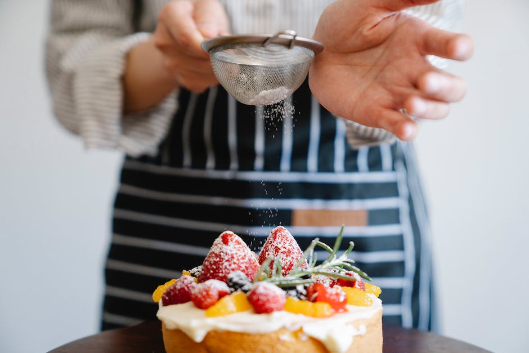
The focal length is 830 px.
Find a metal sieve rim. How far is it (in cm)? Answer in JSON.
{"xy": [263, 39], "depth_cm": 59.5}
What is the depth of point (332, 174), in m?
0.79
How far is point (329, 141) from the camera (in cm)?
78.8
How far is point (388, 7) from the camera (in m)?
0.56
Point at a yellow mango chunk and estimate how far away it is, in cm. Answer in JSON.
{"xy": [229, 305], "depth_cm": 55.7}
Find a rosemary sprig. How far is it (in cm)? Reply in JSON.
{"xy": [312, 269], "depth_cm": 58.6}
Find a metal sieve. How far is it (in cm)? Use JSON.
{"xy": [261, 65], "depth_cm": 63.5}
